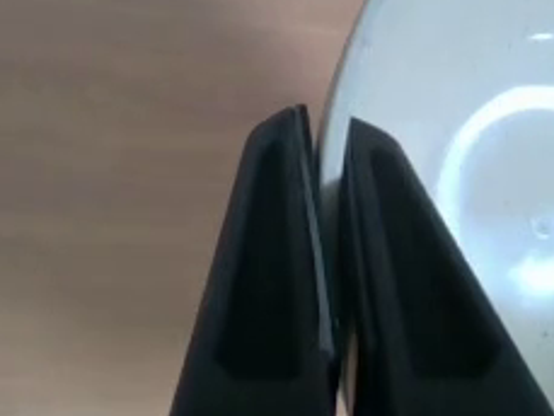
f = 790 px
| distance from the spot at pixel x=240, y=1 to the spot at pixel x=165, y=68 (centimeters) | 4.6 |
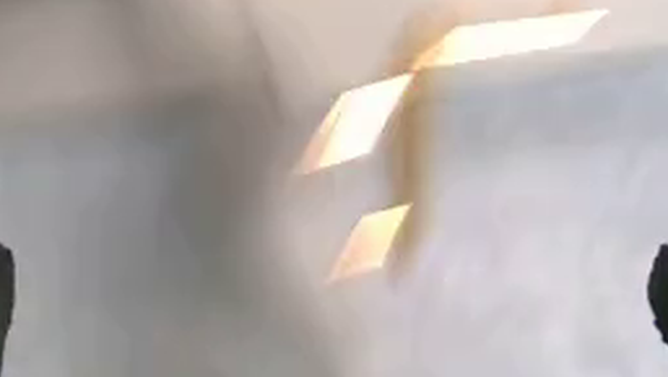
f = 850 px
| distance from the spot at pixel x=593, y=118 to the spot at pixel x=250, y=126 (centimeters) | 37.2 |
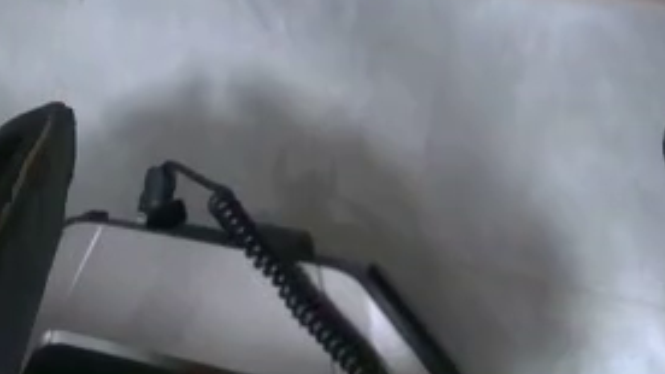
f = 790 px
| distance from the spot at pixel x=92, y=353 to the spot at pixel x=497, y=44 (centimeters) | 45.0 |
